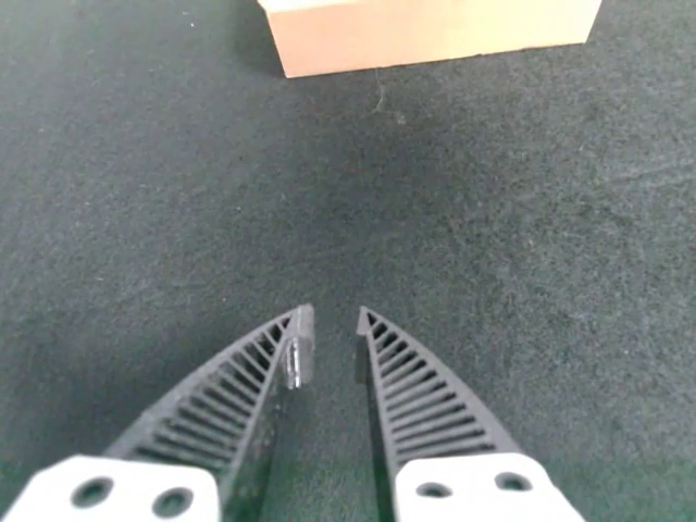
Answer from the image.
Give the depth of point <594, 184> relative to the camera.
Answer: about 0.197 meters
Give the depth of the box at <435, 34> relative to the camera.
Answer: about 0.235 meters
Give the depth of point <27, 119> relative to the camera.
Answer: about 0.254 meters
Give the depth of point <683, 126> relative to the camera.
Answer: about 0.206 meters
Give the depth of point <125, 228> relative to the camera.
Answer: about 0.214 meters
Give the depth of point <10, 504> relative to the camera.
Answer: about 0.165 meters
